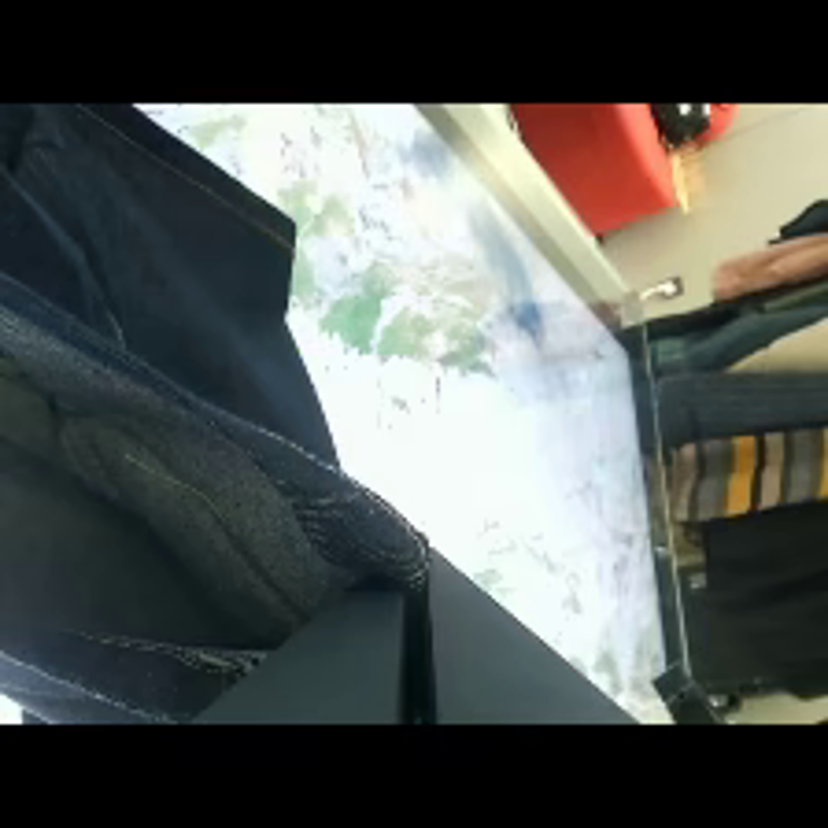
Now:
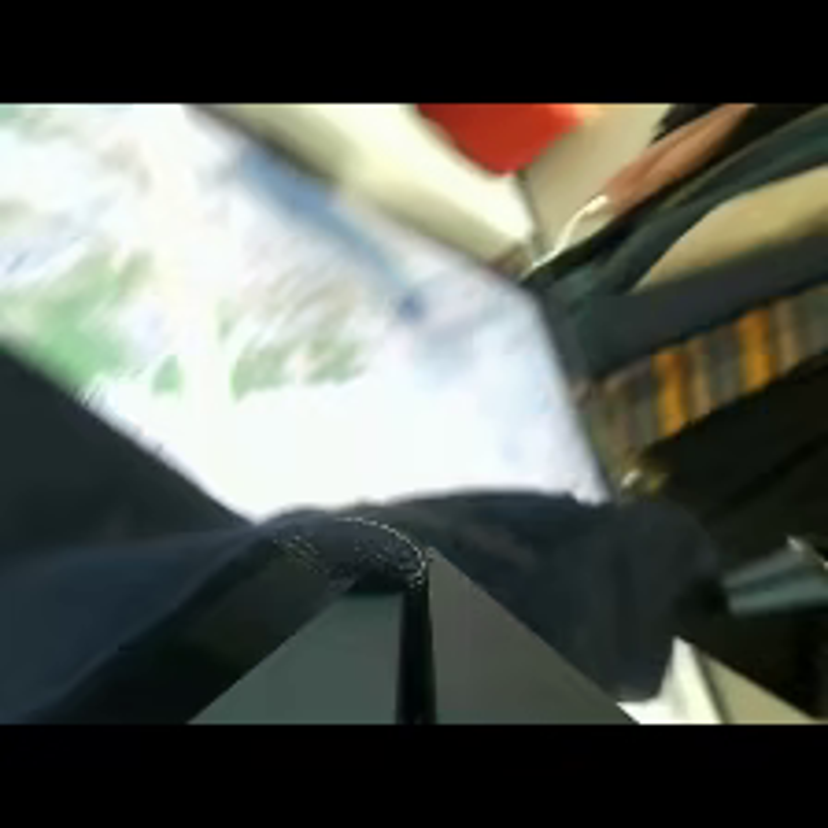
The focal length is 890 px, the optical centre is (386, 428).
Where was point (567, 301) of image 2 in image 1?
[654, 365]
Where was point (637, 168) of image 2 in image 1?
[756, 257]
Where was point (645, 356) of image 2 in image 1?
[723, 436]
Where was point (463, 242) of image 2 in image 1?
[582, 280]
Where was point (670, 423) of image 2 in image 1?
[733, 505]
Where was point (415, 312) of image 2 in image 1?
[535, 331]
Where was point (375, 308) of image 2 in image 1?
[503, 316]
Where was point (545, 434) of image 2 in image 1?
[618, 483]
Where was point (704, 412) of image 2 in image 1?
[770, 504]
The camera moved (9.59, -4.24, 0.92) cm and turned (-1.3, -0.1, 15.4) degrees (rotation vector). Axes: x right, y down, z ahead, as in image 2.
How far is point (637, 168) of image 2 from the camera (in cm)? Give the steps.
Match in image 1: (756, 257)
Lens distortion: small
Corrected for the turn = (756, 257) rotated by (1.3, 0.1, -15.4) degrees = (698, 143)
Parallax in x = 698 - 637 = 61 px
Pixels from centre = 698 - 386 = 312 px
Depth = (focal length * move right - pixels from centre * move ahead) / parallax = (890 * 9.59 - 312 * 0.92) / 61 = (8535.1 - 287.04) / 61 = 8248.06 / 61 = 135.2 cm
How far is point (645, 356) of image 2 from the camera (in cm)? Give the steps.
Match in image 1: (723, 436)
Lens distortion: small
Corrected for the turn = (723, 436) rotated by (1.3, 0.1, -15.4) degrees = (712, 326)
Parallax in x = 712 - 645 = 67 px
Pixels from centre = 712 - 386 = 326 px
Depth = (focal length * move right - pixels from centre * move ahead) / parallax = (890 * 9.59 - 326 * 0.92) / 67 = (8535.1 - 299.92) / 67 = 8235.18 / 67 = 122.9 cm
